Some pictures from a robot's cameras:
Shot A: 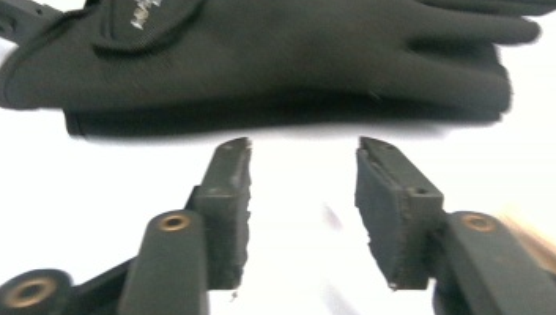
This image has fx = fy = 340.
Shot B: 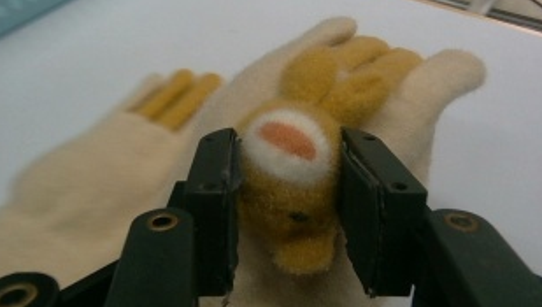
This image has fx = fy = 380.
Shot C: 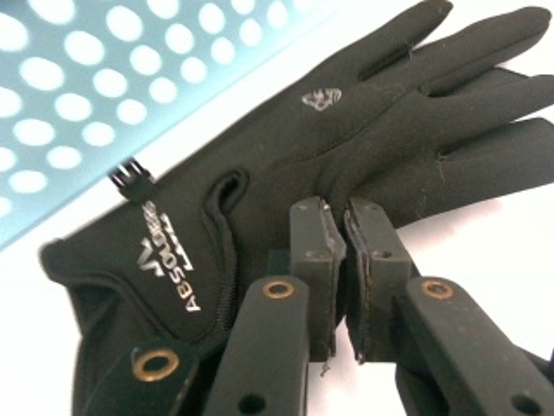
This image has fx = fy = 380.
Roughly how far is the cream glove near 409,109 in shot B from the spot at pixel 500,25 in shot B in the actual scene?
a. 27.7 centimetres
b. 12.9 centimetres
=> a
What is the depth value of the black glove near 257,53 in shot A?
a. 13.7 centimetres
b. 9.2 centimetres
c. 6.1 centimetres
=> a
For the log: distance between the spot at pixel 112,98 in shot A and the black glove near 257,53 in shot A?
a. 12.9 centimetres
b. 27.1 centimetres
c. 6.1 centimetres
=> c
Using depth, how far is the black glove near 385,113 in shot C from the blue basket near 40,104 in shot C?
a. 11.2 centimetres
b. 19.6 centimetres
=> a
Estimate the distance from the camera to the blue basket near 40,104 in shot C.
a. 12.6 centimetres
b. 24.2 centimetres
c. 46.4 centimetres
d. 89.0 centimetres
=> a
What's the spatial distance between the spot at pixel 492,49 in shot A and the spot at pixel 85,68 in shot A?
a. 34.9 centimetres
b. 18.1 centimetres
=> b
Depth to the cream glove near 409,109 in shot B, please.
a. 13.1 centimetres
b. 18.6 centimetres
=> a
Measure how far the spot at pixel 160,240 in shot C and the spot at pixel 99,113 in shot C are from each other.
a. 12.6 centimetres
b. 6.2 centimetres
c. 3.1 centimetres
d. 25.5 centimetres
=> b
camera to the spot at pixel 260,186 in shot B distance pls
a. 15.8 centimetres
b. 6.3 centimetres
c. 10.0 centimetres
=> c
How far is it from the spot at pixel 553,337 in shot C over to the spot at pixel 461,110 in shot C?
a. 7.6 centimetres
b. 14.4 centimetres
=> a
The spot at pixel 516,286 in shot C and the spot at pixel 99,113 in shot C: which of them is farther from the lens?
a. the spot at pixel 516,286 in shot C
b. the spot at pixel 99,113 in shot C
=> b
